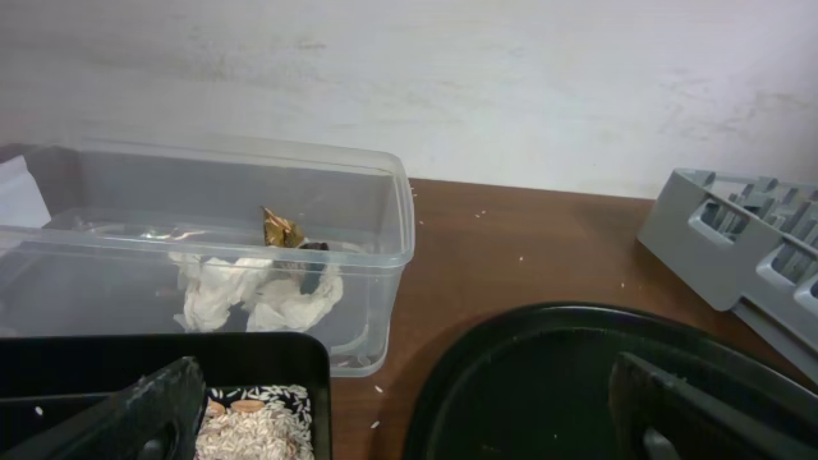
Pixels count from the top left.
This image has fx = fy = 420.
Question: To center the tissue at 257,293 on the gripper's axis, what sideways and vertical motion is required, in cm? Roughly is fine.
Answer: left 10; down 8

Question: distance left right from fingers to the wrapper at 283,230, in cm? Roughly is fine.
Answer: left 12

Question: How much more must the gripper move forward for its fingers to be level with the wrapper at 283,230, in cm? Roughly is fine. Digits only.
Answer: 29

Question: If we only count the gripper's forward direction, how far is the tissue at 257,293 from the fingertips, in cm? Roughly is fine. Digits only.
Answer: 15

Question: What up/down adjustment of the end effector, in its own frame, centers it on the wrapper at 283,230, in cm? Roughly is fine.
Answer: down 10

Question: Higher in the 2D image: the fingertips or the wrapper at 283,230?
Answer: the wrapper at 283,230

